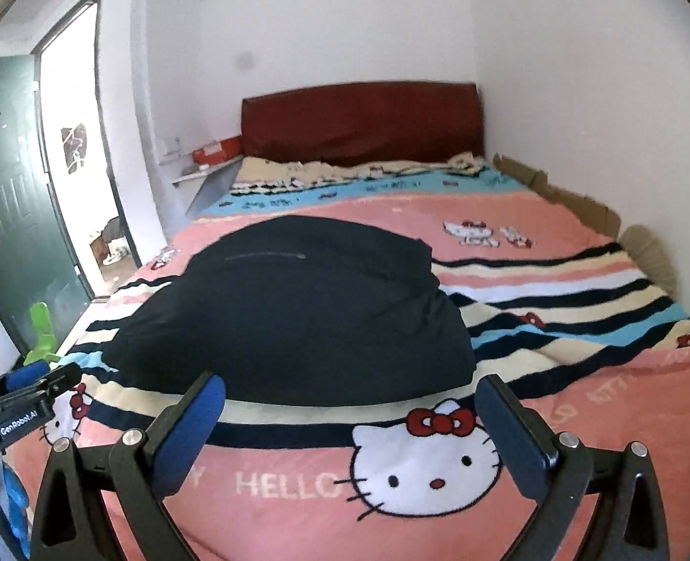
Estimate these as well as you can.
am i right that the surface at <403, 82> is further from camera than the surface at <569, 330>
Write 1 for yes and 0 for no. 1
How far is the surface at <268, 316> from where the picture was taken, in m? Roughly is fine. About 0.32 m.
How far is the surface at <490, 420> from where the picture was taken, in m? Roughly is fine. About 0.09 m.
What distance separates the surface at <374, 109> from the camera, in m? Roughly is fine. About 1.49 m.
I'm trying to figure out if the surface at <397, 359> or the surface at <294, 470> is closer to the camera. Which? The surface at <294, 470>.
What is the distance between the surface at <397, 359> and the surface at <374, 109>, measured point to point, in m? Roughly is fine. About 1.60 m.
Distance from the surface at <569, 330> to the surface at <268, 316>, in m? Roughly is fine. About 0.48 m.
